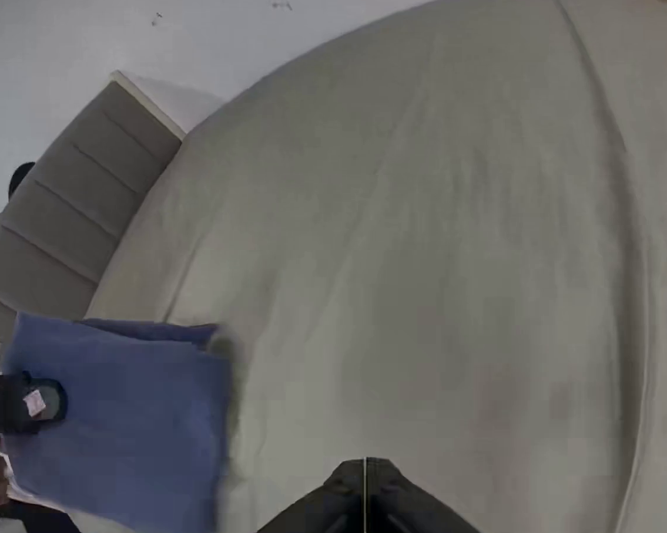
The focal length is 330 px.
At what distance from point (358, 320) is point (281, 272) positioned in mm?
109

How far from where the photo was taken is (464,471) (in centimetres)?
14.4

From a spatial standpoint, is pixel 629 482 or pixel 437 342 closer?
pixel 629 482

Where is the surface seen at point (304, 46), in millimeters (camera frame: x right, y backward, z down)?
(-97, -865, -658)

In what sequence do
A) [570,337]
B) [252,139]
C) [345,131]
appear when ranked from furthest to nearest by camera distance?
[252,139]
[345,131]
[570,337]

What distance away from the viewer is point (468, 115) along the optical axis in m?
0.30

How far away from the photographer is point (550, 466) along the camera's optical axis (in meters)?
0.12

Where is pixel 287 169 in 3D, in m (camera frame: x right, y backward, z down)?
(-0.062, -0.433, -0.130)

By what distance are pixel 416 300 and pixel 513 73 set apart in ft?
1.01

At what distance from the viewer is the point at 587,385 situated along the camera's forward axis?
0.13 m

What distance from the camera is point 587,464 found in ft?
0.37

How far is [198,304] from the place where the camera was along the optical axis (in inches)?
14.61

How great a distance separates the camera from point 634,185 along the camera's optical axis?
17.2cm

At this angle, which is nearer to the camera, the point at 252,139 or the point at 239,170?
the point at 239,170

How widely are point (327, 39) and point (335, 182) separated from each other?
0.75 m

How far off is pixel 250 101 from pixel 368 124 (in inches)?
22.65

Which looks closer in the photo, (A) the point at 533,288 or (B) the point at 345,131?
(A) the point at 533,288

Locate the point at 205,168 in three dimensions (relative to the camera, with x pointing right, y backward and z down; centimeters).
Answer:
(-27.4, -67.6, -21.7)

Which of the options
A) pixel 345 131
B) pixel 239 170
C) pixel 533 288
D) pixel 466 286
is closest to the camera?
pixel 533 288

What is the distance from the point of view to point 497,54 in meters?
0.36

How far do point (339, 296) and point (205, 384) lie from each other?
0.14 meters

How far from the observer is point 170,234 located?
0.57 meters

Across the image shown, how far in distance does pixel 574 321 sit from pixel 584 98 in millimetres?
243
